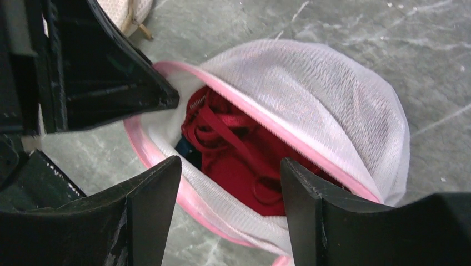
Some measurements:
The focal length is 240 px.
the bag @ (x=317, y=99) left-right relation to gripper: right
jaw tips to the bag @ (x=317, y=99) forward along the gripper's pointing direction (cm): 3.5
